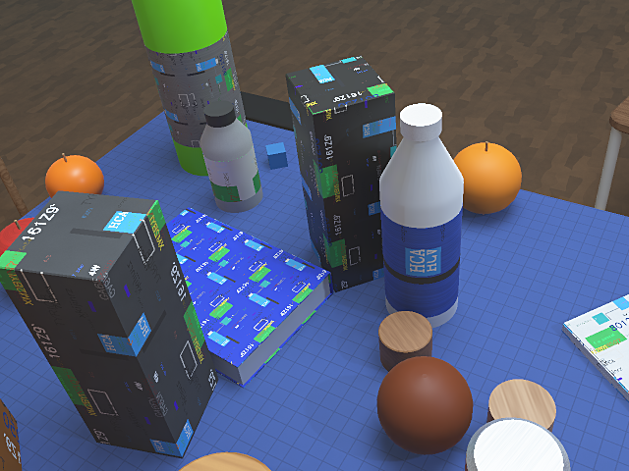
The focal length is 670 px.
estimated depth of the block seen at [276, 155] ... 77.6 cm
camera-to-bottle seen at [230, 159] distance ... 68.8 cm
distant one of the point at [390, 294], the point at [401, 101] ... The point at [401, 101]
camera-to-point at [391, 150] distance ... 54.6 cm
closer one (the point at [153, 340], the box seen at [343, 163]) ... The point at [153, 340]
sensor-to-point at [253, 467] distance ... 34.2 cm
